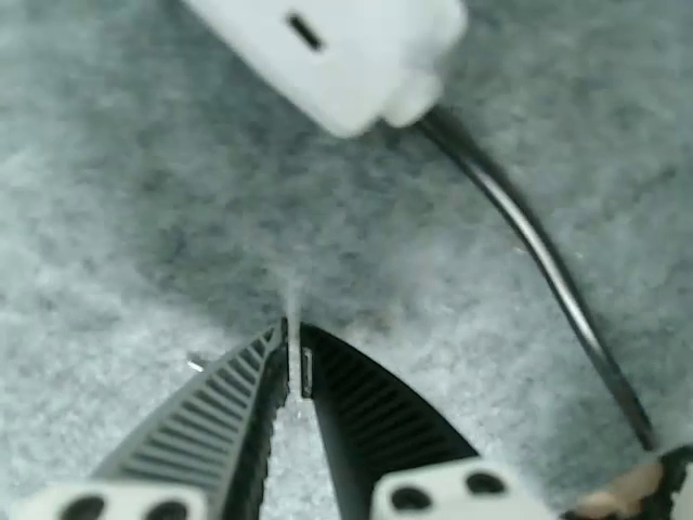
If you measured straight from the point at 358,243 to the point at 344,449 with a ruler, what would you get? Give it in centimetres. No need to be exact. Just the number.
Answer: 4
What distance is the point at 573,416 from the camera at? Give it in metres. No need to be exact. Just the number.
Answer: 0.14
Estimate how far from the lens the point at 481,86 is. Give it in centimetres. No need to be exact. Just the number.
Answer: 9
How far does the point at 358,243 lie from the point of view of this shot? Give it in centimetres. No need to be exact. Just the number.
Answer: 10
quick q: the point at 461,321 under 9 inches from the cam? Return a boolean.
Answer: True
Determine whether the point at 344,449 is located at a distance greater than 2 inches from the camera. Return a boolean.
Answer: True
